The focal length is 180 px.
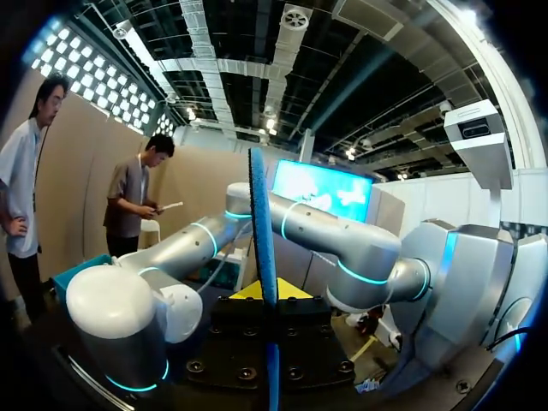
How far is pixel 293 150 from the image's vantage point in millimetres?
8658

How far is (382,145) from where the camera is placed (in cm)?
603.9

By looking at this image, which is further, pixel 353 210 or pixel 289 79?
pixel 289 79

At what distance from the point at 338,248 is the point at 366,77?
484.1cm

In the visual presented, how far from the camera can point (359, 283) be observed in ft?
0.97

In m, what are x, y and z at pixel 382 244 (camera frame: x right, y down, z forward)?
(0.204, 0.064, 0.288)

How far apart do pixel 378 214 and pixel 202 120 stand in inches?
343.00

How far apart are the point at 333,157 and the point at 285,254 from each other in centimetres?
736.5

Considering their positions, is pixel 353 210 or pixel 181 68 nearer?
pixel 353 210

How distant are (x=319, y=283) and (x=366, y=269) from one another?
86.76 inches

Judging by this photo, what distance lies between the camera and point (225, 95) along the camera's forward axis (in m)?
5.35

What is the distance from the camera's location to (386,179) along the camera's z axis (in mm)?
7803

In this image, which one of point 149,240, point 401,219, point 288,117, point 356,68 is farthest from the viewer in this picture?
point 288,117

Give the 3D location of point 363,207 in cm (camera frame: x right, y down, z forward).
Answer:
(95.1, -2.2, 172.8)

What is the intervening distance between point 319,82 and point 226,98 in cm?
331.5

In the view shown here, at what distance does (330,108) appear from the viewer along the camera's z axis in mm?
5032

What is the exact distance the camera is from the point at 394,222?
2418 millimetres

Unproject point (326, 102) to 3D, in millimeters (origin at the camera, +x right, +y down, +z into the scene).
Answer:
(1871, -3710, 5269)

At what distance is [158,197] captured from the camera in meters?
2.37

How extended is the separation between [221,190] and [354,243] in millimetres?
2188

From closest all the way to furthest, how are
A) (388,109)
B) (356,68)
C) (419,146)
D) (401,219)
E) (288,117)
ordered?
(401,219)
(356,68)
(388,109)
(419,146)
(288,117)

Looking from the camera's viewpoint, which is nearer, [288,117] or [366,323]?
[366,323]

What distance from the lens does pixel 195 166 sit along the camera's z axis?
2.36m
